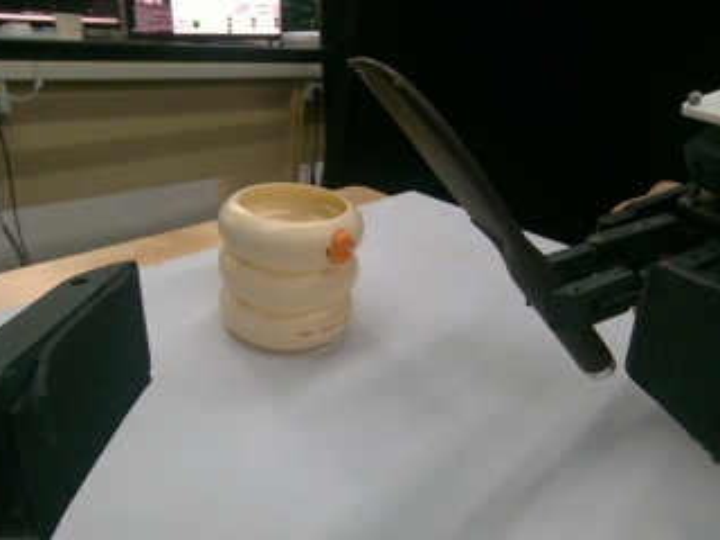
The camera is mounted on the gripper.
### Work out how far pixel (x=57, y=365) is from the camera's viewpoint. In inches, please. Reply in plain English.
The camera is separated from pixel (x=57, y=365) by 2.5 in.

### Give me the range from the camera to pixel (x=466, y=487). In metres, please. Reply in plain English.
In this image, the depth of pixel (x=466, y=487) is roughly 0.267 m.

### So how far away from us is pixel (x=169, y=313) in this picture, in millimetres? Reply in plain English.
Pixel (x=169, y=313) has a depth from the camera of 378 mm.

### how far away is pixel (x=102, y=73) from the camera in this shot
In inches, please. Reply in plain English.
Pixel (x=102, y=73) lies at roughly 53.2 in from the camera.

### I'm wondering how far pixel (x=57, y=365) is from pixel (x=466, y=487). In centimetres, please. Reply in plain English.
The vector from pixel (x=466, y=487) to pixel (x=57, y=365) has a length of 25.0 cm.

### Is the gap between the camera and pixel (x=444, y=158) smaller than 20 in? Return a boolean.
true

